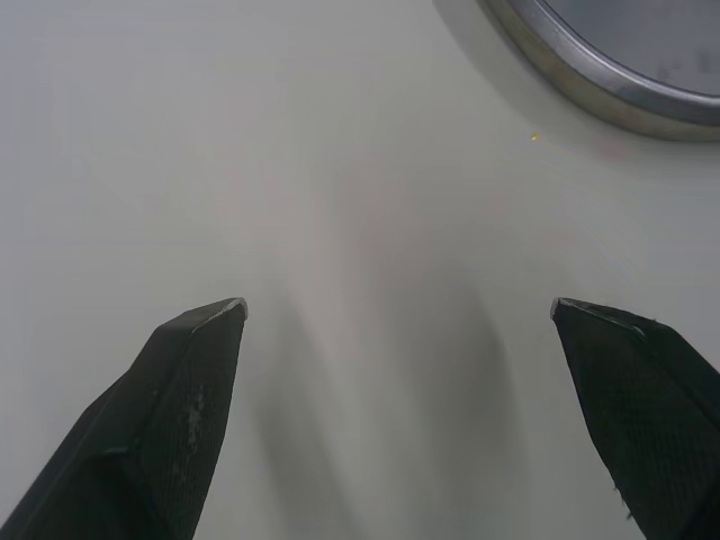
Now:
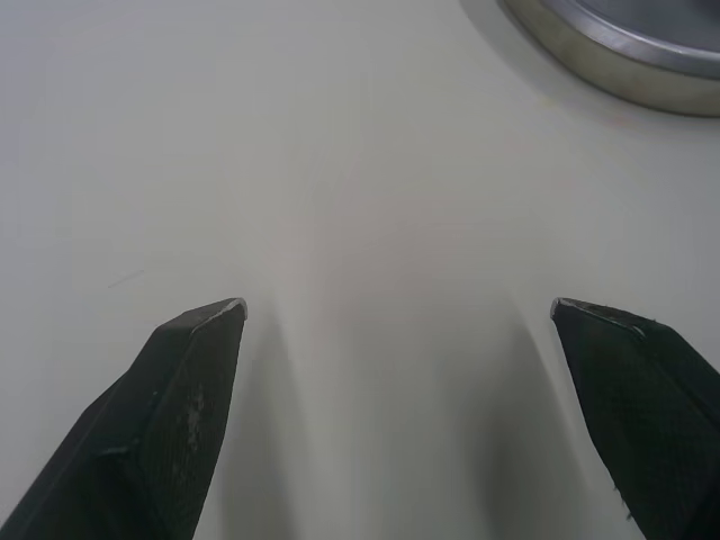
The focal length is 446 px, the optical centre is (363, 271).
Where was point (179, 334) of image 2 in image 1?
on the gripper
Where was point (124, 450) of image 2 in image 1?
on the gripper
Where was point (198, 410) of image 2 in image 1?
on the gripper
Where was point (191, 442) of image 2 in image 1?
on the gripper
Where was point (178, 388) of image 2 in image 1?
on the gripper
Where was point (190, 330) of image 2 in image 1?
on the gripper
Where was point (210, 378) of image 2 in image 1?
on the gripper
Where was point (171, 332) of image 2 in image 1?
on the gripper
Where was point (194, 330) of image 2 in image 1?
on the gripper
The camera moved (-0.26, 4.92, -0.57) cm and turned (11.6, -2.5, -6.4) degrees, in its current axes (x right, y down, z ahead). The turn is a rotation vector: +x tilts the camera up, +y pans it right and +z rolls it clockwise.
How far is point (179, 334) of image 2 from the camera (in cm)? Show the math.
Same point in image 1: it moves with the camera, so can't triangulate
Estimated depth ≈ 7.2 cm
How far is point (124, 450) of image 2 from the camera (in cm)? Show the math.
Same point in image 1: it moves with the camera, so can't triangulate
Estimated depth ≈ 5.5 cm
